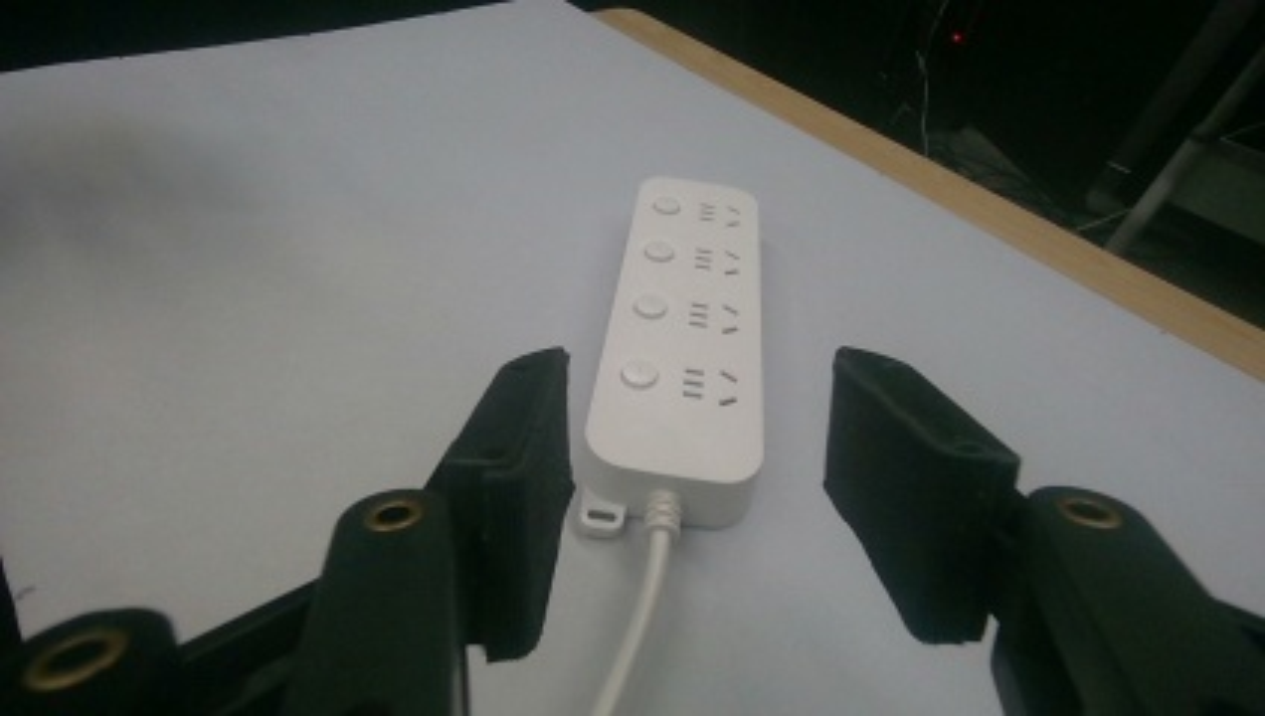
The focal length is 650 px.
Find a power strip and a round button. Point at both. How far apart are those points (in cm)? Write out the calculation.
Power strip: at (672, 431), depth ≈ 24.1 cm
Round button: at (639, 374), depth ≈ 25.8 cm
Difference in the image plane ≈ 2.4 cm
Depth difference = 25.8 - 24.1 = 1.7 cm
Distance = √(difference in the image plane² + depth difference²) = √(2.4² + 1.7²) = 2.9 cm
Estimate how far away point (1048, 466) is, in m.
0.29
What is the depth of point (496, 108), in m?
0.48
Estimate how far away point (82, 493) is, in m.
0.23
